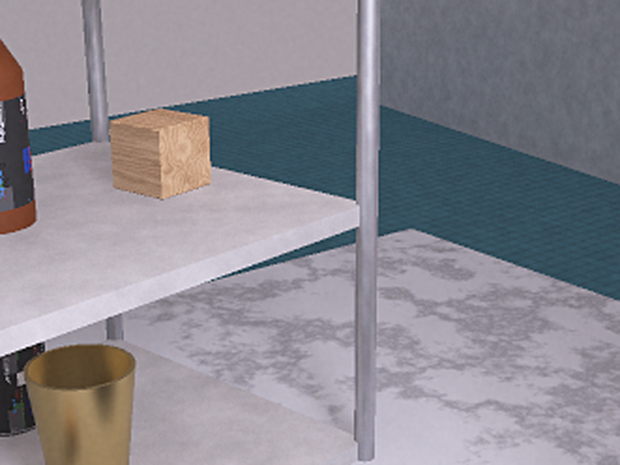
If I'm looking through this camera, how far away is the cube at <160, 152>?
I'd say 79.1 centimetres.
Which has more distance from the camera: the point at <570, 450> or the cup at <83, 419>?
The point at <570, 450> is farther.
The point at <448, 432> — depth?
Somewhere near 88.4 centimetres.
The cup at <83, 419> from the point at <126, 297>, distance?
roughly 12.4 centimetres
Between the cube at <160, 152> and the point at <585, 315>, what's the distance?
It comes to 48.9 centimetres.
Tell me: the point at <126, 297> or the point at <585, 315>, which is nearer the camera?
Looks like the point at <126, 297>.
